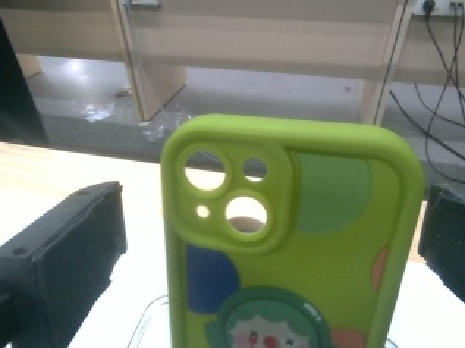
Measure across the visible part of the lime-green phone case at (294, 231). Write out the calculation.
True size ≈ 7.6 cm
Endpoints: (166, 231), (414, 231)
Size in pixels = 414 - 166 = 248 px
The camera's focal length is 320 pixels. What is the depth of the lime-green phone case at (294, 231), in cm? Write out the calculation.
Distance from the camera = focal length · true size / size in pixels = 320 · 7.6 / 248 = 9.8 cm
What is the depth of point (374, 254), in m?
0.10
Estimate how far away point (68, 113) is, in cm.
182.4
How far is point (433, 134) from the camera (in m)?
1.58
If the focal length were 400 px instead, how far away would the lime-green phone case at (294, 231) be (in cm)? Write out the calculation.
Distance from the camera = focal length · true size / size in pixels = 400 · 7.6 / 248 = 12.3 cm
